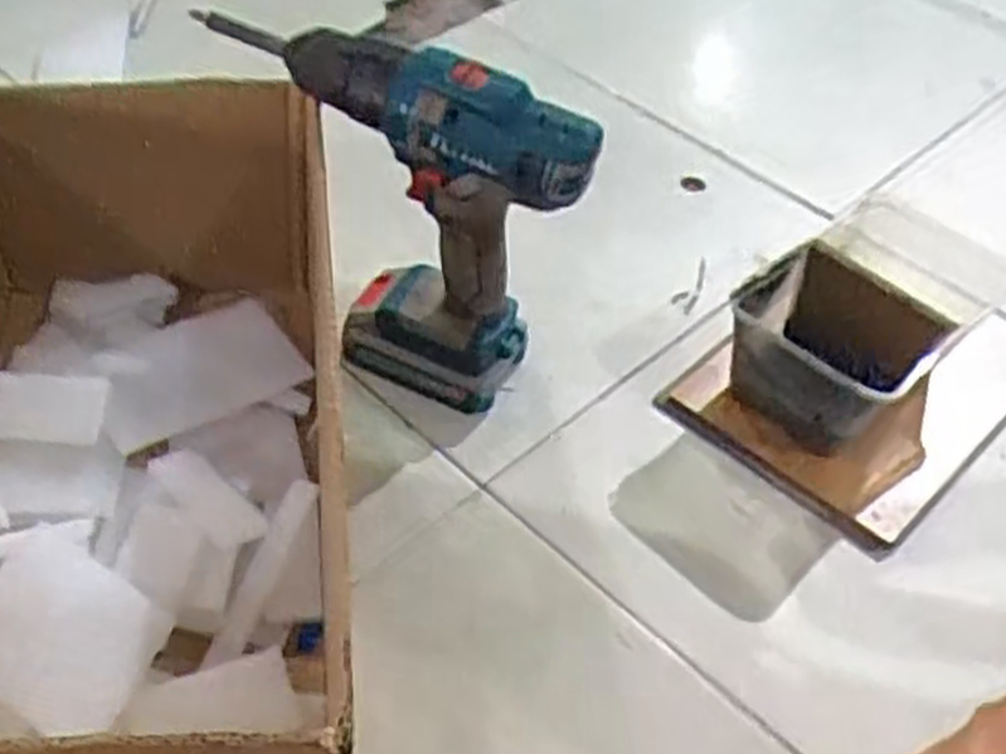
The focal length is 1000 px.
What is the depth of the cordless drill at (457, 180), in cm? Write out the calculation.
Endpoints: (191, 15), (595, 168)
True size ≈ 27.2 cm
Size in pixels = √((595 - 191)² + (168 - 15)²) = 432 px
Depth = focal length · true size / size in pixels = 1000 · 27.2 / 432 = 63.0 cm
